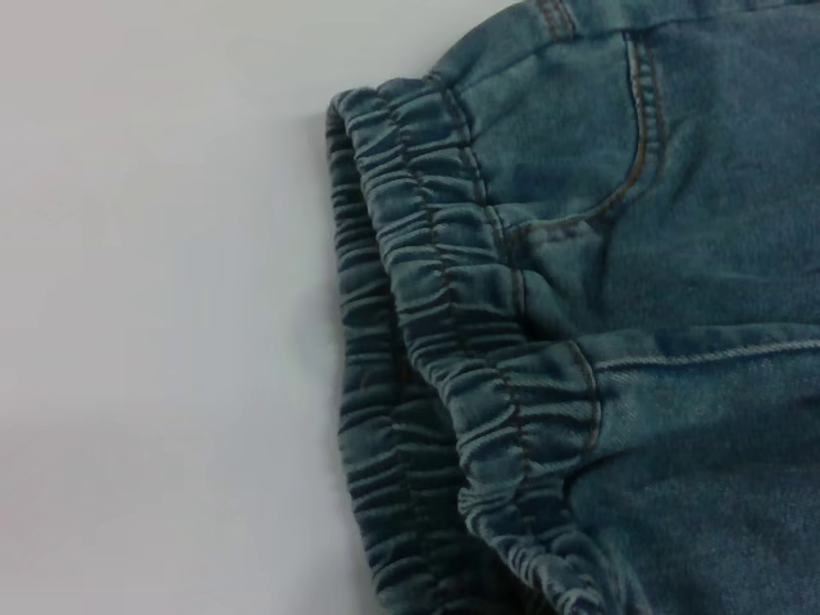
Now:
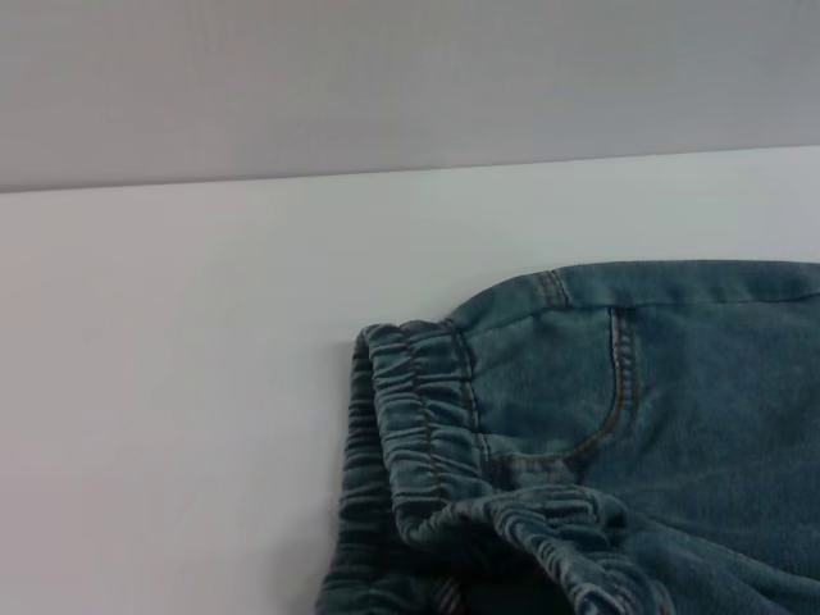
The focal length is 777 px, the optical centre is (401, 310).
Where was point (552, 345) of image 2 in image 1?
[561, 87]
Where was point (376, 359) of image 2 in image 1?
[355, 134]
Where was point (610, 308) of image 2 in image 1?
[625, 32]
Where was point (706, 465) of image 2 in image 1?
[744, 201]
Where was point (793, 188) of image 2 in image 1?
out of view
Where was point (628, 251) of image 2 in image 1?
out of view
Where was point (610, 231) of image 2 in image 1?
out of view
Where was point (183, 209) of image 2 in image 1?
out of view
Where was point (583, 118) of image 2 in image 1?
out of view
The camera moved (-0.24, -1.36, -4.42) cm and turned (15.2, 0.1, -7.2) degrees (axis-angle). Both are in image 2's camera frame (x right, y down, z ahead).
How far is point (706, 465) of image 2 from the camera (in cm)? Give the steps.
Same point in image 1: (744, 201)
Lens distortion: small
Without the rotation = (744, 201) rotated by (-15.2, -0.1, 7.2) degrees = (742, 452)
Parallax in x = 742 - 706 = 36 px
Pixels from centre = 742 - 401 = 341 px
Depth = (focal length · move right - pixels from centre · move ahead) / parallax = (777 · (-0.24) - 341 · (-4.42)) / 36 = (-186.48 - (-1507.22)) / 36 = 1320.74 / 36 = 36.7 cm
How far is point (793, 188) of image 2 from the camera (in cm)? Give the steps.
Same point in image 1: out of view, so can't triangulate
Depth ≈ 50.0 cm
